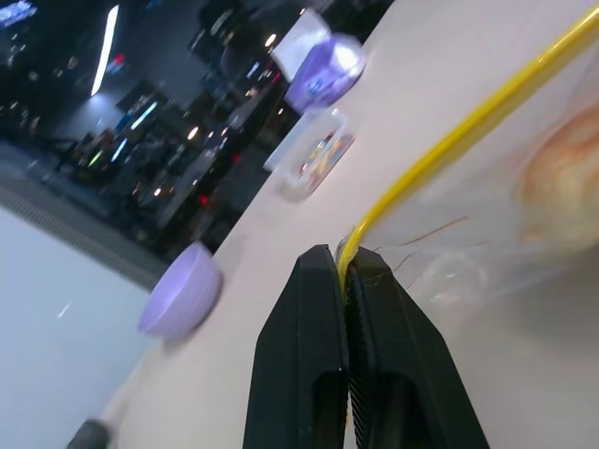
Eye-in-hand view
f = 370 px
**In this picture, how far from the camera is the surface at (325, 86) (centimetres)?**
approximately 50.0 centimetres

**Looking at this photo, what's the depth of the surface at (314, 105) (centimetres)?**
approximately 51.2 centimetres

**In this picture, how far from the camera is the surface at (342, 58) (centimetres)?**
approximately 48.8 centimetres

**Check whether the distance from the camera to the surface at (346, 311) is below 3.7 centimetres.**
no

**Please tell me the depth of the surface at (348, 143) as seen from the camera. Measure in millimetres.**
approximately 406 millimetres

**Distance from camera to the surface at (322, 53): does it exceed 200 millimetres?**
yes

